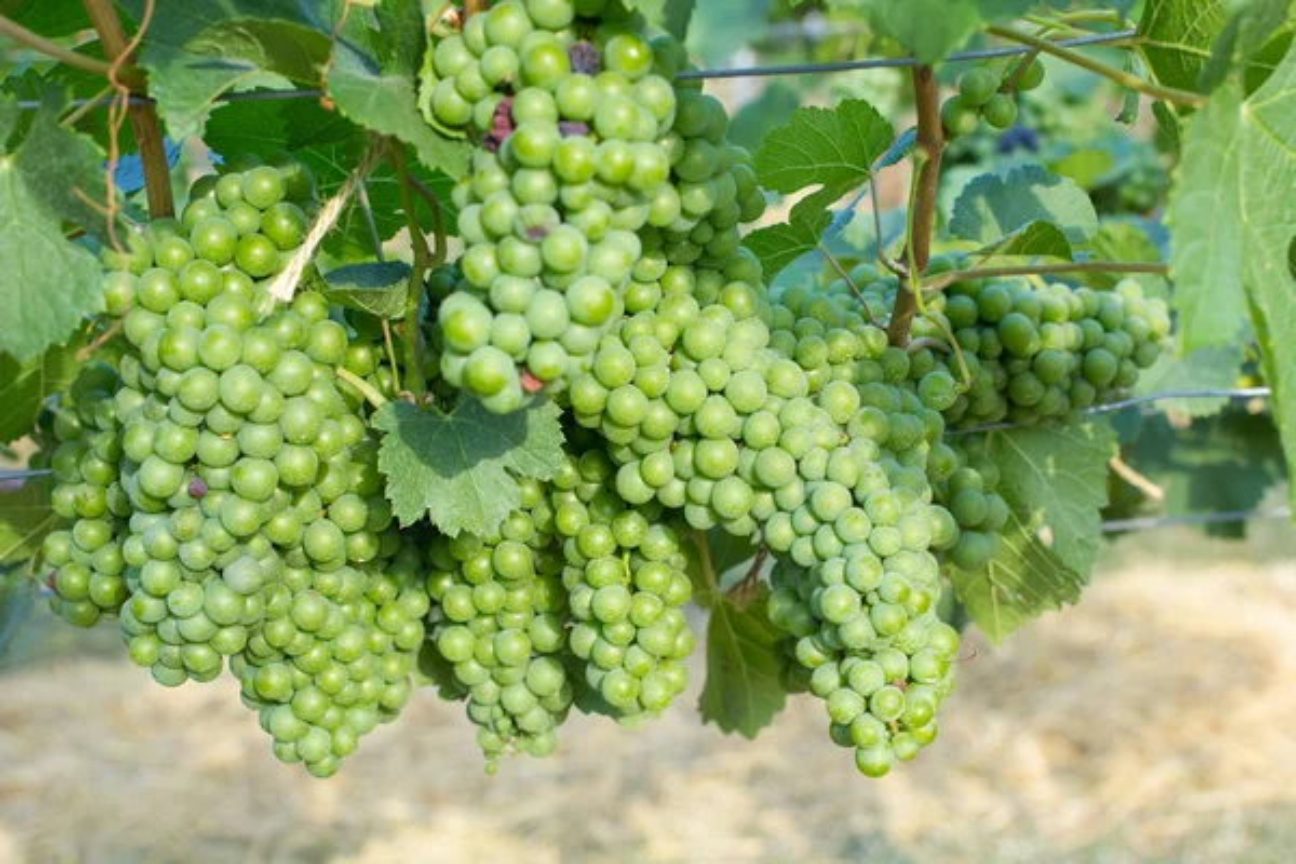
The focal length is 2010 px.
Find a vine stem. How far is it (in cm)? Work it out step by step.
Location: (921, 201)
Endpoints: (901, 346), (934, 70)
Size in the image = √((934 - 901)² + (346 - 70)²) = 278 px
Real size ≈ 9.7 cm
Distance from the camera = focal length · real size / size in the image = 2010 · 9.7 / 278 = 70.1 cm
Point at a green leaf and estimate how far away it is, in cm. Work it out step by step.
Location: (1210, 227)
Endpoints: (1206, 346), (1223, 87)
Size in the image = √((1223 - 1206)² + (346 - 87)²) = 260 px
Real size ≈ 7.8 cm
Distance from the camera = focal length · real size / size in the image = 2010 · 7.8 / 260 = 60.3 cm
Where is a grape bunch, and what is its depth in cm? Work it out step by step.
Location: (236, 478)
Endpoints: (193, 189), (314, 772)
Size in the image = √((314 - 193)² + (772 - 189)²) = 595 px
Real size ≈ 19.1 cm
Distance from the camera = focal length · real size / size in the image = 2010 · 19.1 / 595 = 64.5 cm
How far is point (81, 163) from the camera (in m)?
0.610
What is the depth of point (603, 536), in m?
0.680
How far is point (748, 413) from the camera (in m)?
0.646
